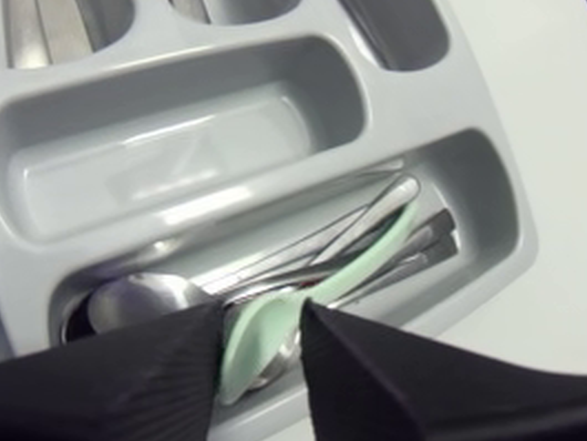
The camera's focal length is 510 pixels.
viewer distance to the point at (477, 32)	11.3 in
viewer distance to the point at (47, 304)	4.7 in
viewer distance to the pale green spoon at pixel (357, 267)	7.5 in
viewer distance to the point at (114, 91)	5.7 in
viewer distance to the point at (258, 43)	6.4 in
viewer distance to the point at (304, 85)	7.5 in
